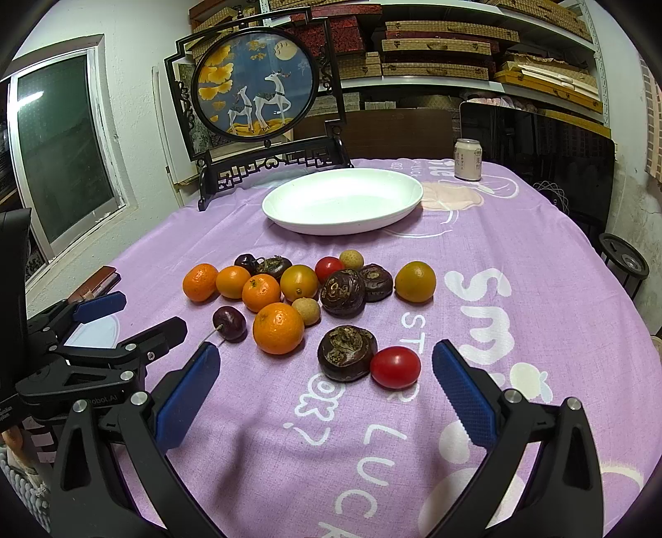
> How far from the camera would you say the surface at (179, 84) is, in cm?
about 41.1 centimetres
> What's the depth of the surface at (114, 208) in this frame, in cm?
about 100.7 centimetres
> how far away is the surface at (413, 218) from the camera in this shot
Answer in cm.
about 35.7 centimetres
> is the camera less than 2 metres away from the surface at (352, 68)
yes
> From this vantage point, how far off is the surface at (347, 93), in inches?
about 42.6 inches
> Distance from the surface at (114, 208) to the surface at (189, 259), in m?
about 1.233 metres
